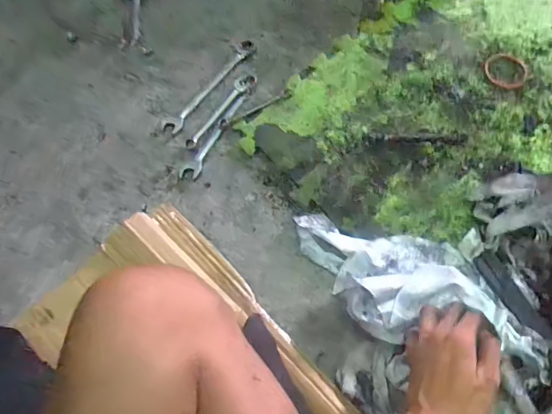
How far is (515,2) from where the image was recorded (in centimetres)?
69.4

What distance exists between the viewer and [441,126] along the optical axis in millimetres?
620

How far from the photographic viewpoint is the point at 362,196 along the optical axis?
0.59 metres

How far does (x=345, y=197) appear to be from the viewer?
1.955 ft

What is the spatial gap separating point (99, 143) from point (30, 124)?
5.56 inches

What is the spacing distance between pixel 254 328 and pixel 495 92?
508 millimetres

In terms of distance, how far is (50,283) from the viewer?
0.62m

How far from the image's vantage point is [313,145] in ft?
2.04

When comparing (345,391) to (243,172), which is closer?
(345,391)

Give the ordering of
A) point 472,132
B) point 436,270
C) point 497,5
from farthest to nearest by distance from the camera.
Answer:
point 497,5 → point 472,132 → point 436,270

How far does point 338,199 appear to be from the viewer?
0.59m

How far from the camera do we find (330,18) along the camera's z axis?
2.378 ft

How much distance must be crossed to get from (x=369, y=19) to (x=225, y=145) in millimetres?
339

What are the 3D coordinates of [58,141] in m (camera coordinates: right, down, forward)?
(-0.317, -0.096, 0.640)

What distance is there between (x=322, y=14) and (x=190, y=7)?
229 millimetres

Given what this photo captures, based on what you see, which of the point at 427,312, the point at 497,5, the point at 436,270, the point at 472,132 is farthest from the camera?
the point at 497,5

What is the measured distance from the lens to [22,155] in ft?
2.22

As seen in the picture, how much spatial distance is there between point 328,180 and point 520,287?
28.8cm

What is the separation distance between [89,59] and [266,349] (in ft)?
1.92

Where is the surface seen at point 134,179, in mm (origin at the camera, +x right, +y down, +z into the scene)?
(-210, -41, 648)

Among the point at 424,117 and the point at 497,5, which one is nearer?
the point at 424,117

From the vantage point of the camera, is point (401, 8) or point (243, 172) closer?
point (243, 172)

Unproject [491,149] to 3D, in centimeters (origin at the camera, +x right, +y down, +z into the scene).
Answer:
(31.9, -8.5, 59.9)
